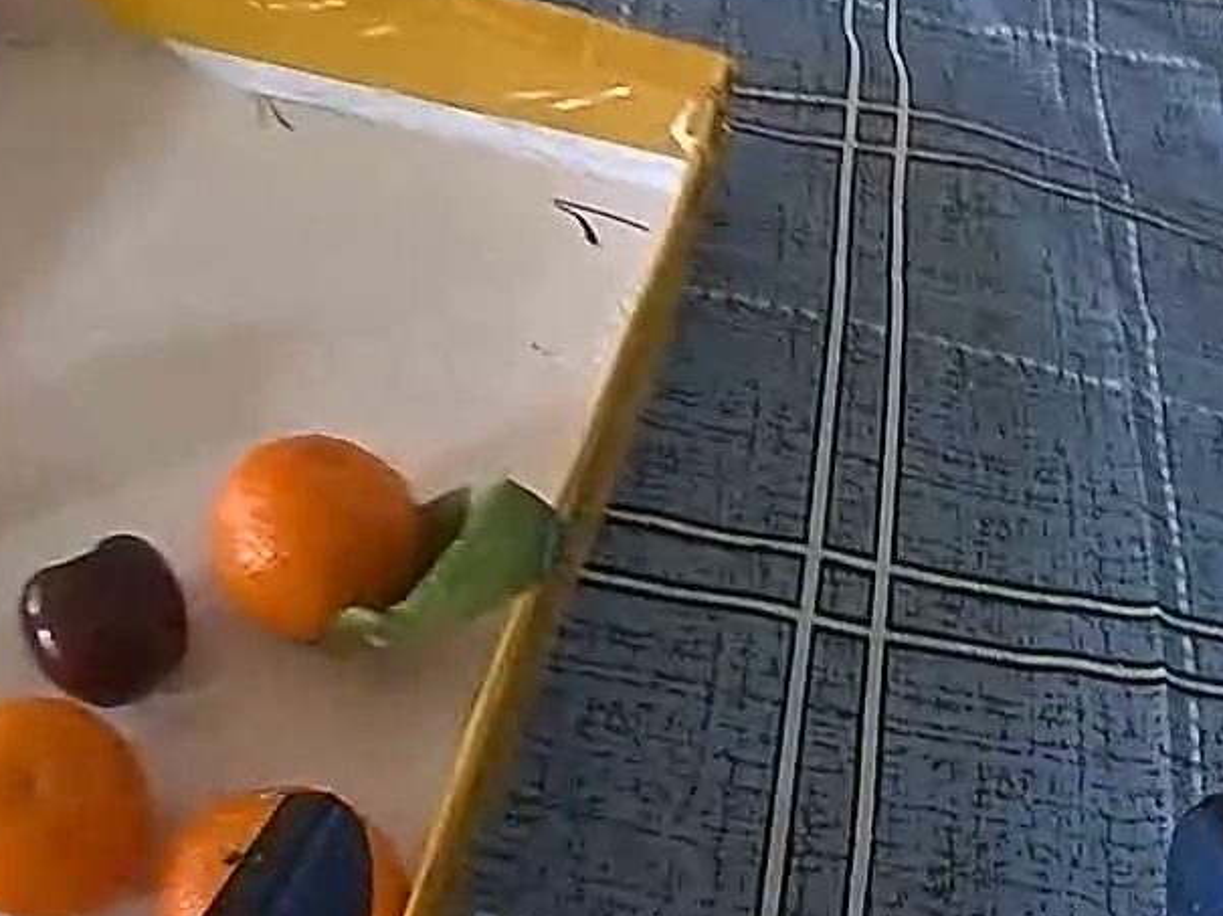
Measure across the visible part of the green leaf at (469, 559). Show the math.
Actual size ≈ 3.0 cm
Edges: (405, 642), (526, 488)
Size in pixels = √((526 − 405)² + (642 − 488)²) = 196 px
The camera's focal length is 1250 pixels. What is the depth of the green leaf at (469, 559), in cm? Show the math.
Distance from the camera = focal length × actual size ÷ size in pixels = 1250 × 3.0 ÷ 196 = 19.1 cm
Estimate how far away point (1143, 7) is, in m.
0.440
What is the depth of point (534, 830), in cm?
20.1
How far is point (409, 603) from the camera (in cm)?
18.0
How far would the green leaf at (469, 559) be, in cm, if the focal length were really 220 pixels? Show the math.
Distance from the camera = focal length × actual size ÷ size in pixels = 220 × 3.0 ÷ 196 = 3.4 cm
